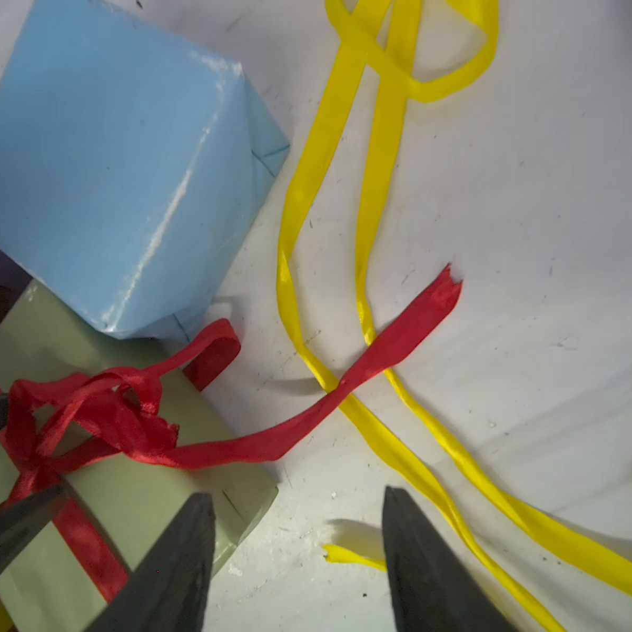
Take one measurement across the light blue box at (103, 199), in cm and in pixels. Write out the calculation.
Real size ≈ 12.8 cm
Edges: (58, 296), (180, 36)
Size in the image = √((180 - 58)² + (296 - 36)²) = 287 px
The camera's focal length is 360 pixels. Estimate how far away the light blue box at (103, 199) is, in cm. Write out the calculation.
Depth = focal length · real size / size in the image = 360 · 12.8 / 287 = 16.1 cm
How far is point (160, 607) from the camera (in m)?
0.062
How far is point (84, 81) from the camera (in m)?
0.173
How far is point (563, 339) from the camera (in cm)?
19.0
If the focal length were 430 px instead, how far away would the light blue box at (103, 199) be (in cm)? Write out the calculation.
Depth = focal length · real size / size in the image = 430 · 12.8 / 287 = 19.2 cm
